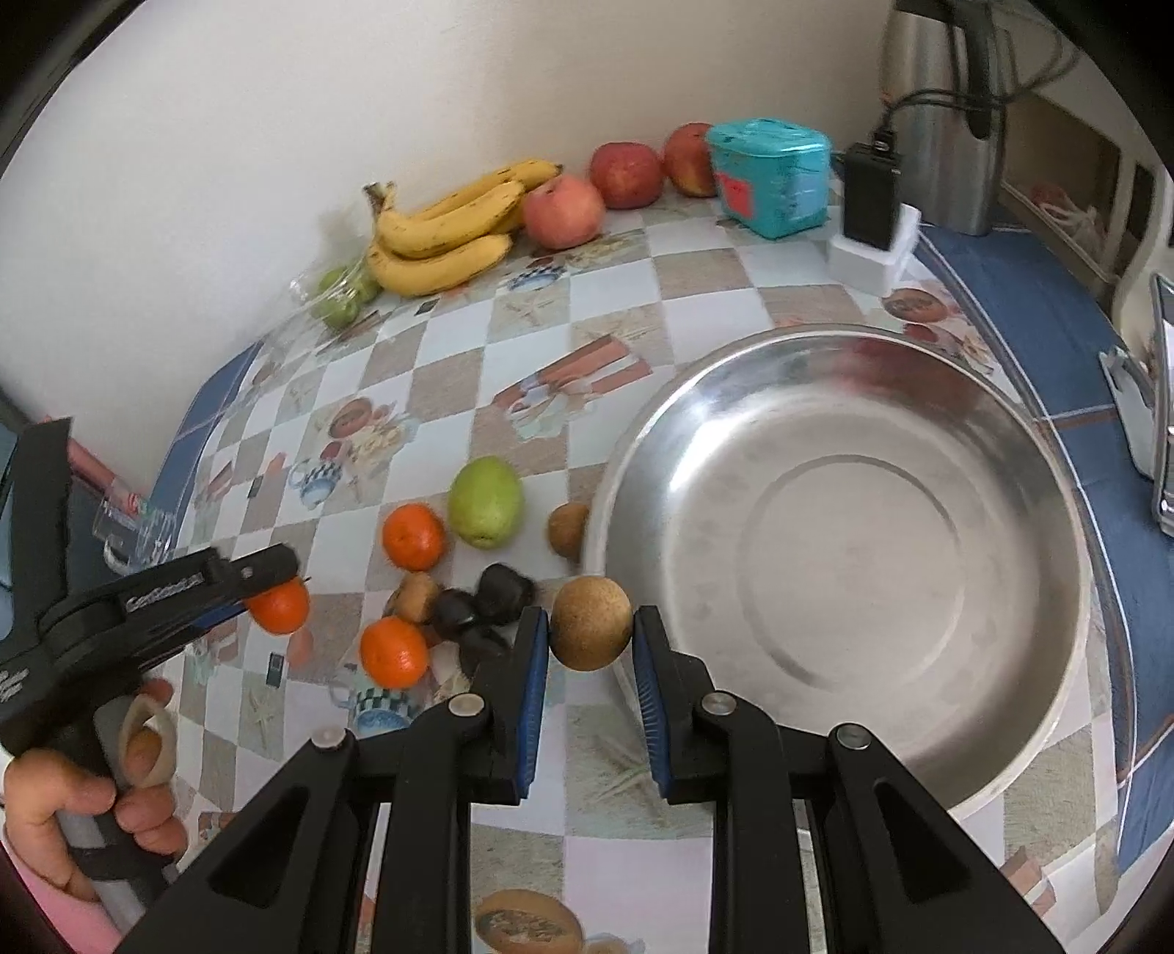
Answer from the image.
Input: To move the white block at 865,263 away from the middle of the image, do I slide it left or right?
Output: right
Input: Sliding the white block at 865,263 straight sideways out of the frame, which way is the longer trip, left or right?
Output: left
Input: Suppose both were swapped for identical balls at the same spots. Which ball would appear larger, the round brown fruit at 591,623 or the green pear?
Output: the round brown fruit
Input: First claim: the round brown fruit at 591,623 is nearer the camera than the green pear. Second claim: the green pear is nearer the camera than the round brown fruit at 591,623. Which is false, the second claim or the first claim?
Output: the second claim
